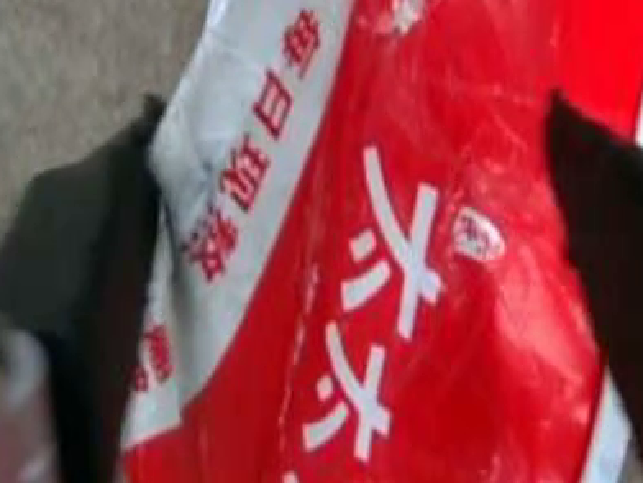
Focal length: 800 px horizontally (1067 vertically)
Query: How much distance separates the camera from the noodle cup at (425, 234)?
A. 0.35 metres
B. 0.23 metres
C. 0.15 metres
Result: C
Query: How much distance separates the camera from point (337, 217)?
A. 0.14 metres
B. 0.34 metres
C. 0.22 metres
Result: A
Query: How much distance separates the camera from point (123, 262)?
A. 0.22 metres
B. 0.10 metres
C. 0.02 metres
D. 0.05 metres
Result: B
